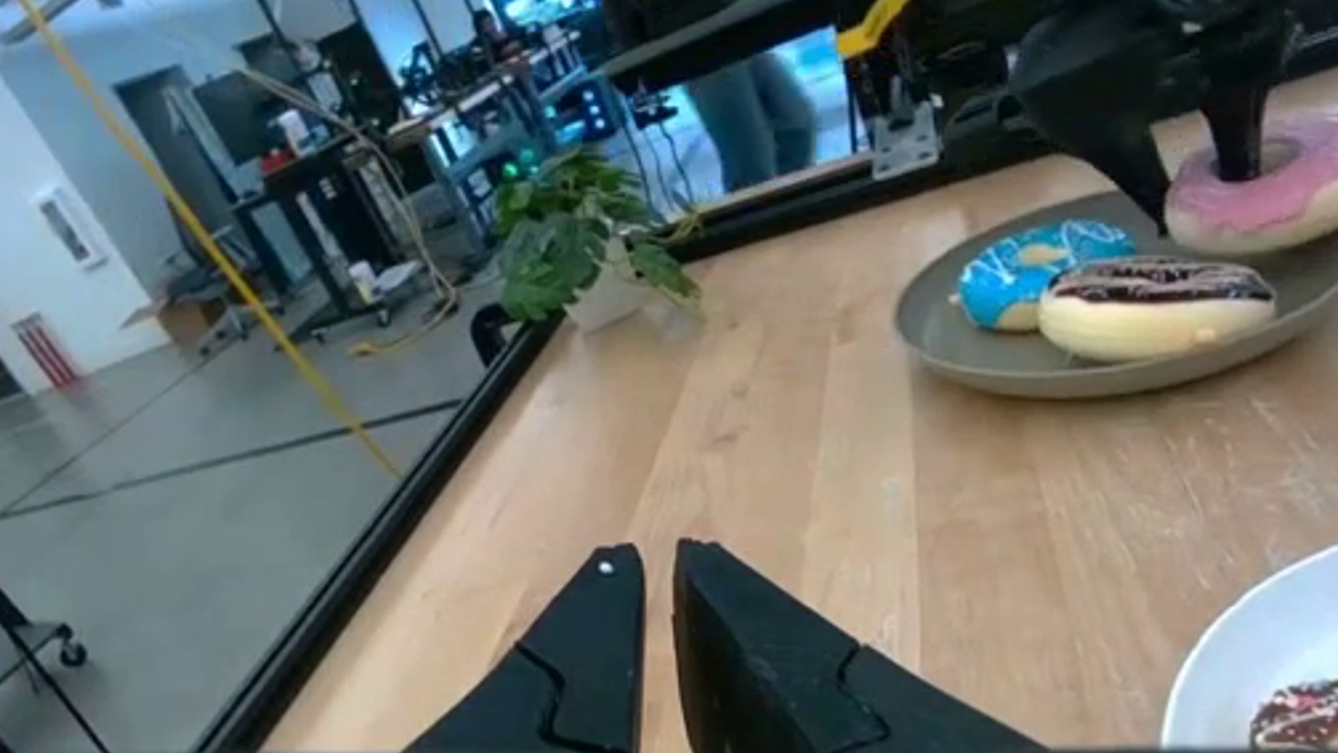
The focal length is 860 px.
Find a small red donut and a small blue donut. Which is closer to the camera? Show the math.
Small red donut: at (1320, 187), depth: about 35.6 cm
Small blue donut: at (1006, 275), depth: about 42.5 cm
Comparison: 35.6 < 42.5
Closer: small red donut
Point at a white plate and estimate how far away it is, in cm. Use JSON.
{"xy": [1320, 626], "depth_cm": 23.2}
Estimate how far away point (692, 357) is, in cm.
59.5
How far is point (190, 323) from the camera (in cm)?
542.8
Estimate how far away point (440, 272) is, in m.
4.572
